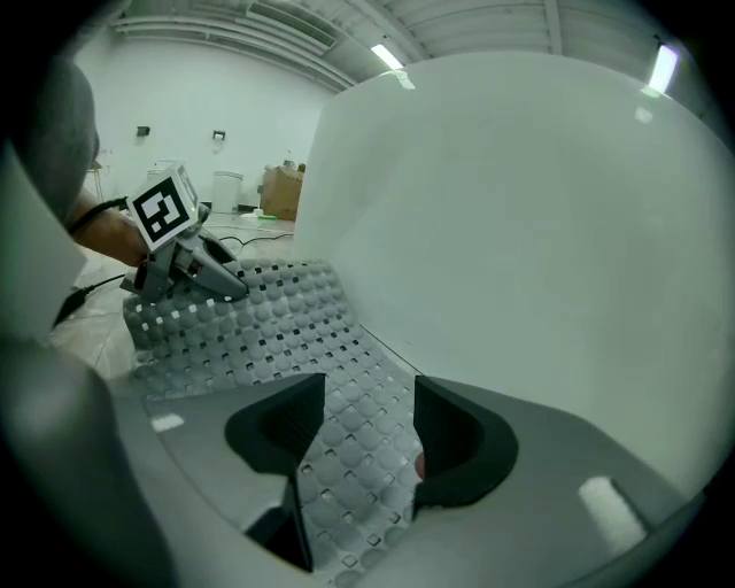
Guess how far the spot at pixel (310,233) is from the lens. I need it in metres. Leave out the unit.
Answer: 0.451
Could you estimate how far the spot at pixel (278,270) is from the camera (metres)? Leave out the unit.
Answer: 0.250
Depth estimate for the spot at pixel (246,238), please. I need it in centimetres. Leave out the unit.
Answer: 72.6
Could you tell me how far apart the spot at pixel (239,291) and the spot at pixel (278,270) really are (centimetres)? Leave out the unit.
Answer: 6.9
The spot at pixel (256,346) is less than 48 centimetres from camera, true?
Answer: Yes
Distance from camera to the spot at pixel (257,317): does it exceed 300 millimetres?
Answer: No
